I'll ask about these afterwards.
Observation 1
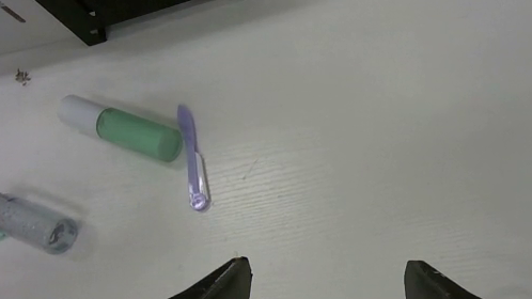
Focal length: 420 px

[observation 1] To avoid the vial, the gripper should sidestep right.
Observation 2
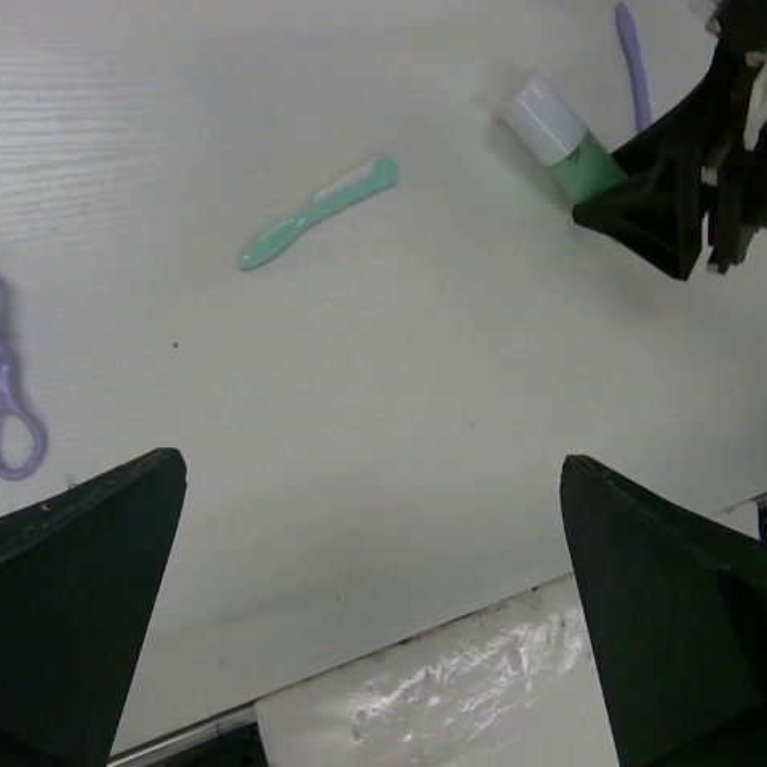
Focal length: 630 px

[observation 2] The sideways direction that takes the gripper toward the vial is right.
